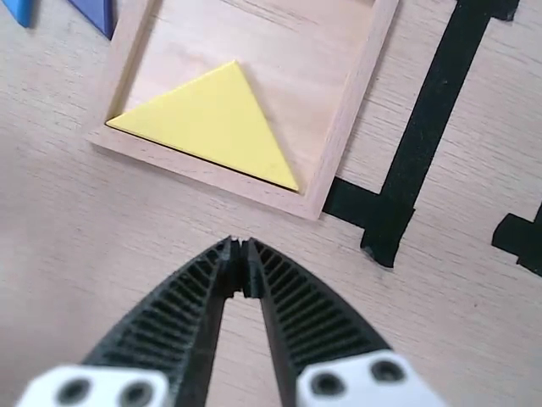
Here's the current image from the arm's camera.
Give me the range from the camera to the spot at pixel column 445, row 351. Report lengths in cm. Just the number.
19.8
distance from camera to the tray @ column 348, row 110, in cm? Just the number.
18.6
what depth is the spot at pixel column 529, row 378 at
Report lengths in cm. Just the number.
20.0
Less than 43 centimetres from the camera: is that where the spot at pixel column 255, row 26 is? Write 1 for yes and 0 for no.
1
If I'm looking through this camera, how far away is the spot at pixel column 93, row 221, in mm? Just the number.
192
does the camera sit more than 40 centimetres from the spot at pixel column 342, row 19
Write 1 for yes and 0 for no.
0
